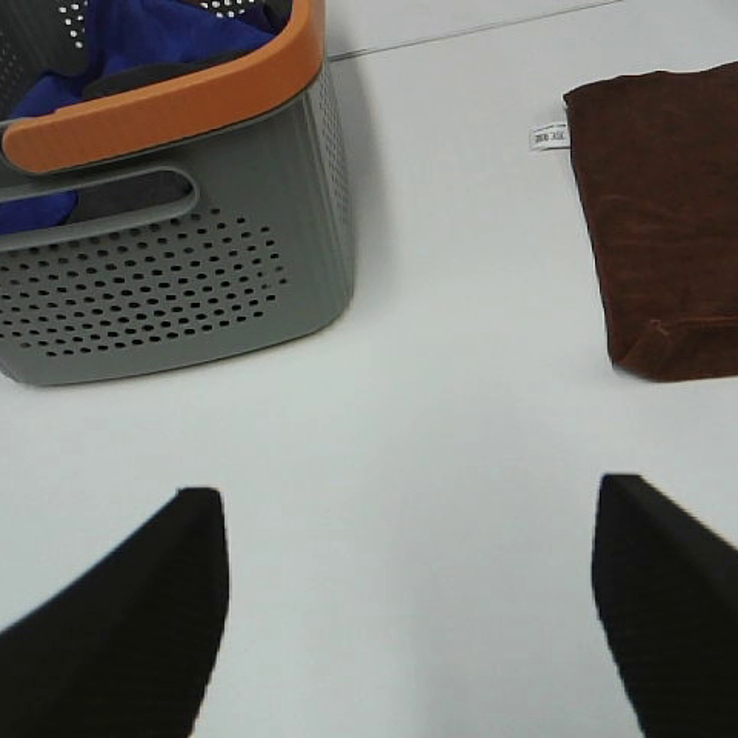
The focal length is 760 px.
<question>In which lateral direction, left or right, does the orange-rimmed grey basket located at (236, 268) sit relative to the gripper?</question>
<answer>Left.</answer>
<question>What's the depth to the orange-rimmed grey basket?</question>
<answer>The orange-rimmed grey basket sits about 423 millimetres away.</answer>
